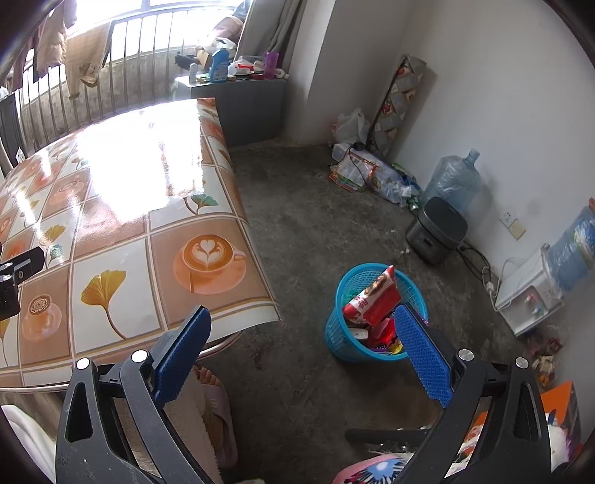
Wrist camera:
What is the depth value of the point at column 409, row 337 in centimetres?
The estimated depth of the point at column 409, row 337 from the camera is 9.2 centimetres.
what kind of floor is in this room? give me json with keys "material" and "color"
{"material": "concrete", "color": "dark grey"}
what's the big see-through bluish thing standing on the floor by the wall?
it's a large plastic water jug.
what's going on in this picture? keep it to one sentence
a gripper with two blue-padded fingers is in a room with a tile-patterned table, a basket of packages on the concrete floor, and water jugs by the wall.
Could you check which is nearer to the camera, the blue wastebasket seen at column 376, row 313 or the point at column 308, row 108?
Out of the blue wastebasket seen at column 376, row 313 and the point at column 308, row 108, closest to the camera is the blue wastebasket seen at column 376, row 313.
